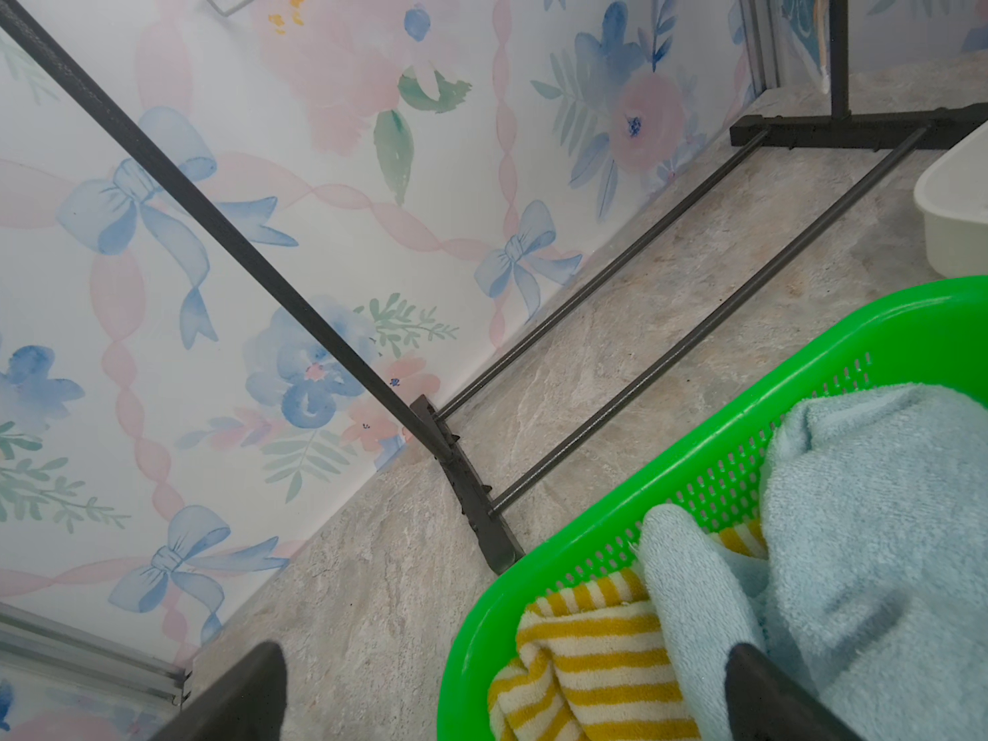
Along the tool axis, the yellow-striped towel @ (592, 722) sits beyond the tool tip by 7.3 cm.
To point straight at the yellow-striped towel, the robot's hand shifts in its camera picture down.
The side offset from the fingertips to the yellow-striped towel works out to 4.0 cm to the right.
